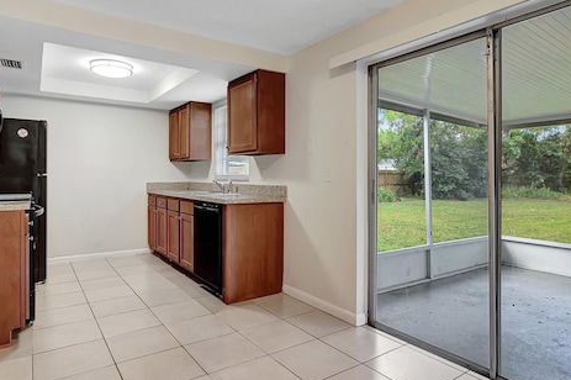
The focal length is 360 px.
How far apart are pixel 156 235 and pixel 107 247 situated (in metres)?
0.74

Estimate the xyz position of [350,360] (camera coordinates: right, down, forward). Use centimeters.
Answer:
(42, 110, 240)

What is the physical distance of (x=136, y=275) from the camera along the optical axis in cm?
433

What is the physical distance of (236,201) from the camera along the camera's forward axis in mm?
3487

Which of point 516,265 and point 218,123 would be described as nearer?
point 516,265

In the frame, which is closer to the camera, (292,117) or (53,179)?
(292,117)

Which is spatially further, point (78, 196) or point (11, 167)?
point (78, 196)

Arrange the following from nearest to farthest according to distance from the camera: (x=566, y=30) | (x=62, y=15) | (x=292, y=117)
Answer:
(x=566, y=30) < (x=62, y=15) < (x=292, y=117)

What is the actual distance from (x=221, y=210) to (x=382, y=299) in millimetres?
1664

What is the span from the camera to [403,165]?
2.87m

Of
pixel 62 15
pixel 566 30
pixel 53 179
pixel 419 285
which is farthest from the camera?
pixel 53 179

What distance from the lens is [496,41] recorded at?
7.06 feet

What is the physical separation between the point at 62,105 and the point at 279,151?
326 centimetres

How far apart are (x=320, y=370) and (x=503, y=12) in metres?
2.35

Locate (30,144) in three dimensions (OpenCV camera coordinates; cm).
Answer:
(-281, -50, 394)

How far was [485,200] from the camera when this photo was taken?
2.28 m

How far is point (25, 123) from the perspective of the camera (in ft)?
12.9

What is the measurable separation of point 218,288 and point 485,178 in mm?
2492

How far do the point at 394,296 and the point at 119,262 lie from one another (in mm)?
3657

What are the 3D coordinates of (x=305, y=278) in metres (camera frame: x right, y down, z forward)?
(0.19, 0.84, 3.52)

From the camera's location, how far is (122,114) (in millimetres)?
5373

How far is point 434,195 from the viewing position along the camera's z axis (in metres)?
2.66

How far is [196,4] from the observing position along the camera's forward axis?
259 cm
